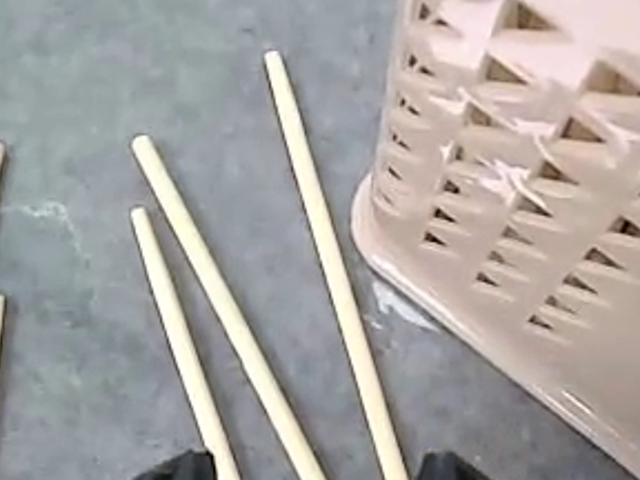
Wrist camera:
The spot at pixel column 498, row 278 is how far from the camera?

Roughly 22.3 centimetres.

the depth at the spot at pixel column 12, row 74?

Roughly 28.4 centimetres.

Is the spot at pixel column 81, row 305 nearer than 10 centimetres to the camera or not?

No.

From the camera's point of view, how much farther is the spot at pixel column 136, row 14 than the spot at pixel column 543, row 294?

Roughly 7.9 centimetres.

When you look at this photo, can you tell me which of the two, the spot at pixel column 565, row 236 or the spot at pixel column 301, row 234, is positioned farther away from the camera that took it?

The spot at pixel column 301, row 234.

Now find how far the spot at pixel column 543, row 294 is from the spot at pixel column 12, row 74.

Roughly 16.2 centimetres.

